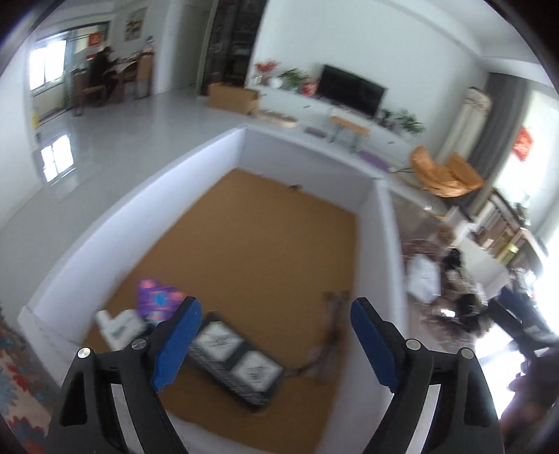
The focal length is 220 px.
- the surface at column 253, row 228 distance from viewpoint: 360 mm
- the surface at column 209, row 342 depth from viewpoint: 166 mm
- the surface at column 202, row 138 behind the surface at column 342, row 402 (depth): 1656 mm
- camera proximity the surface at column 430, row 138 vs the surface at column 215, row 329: the surface at column 215, row 329
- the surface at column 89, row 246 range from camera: 162 mm
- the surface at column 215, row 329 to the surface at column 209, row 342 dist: 14 mm
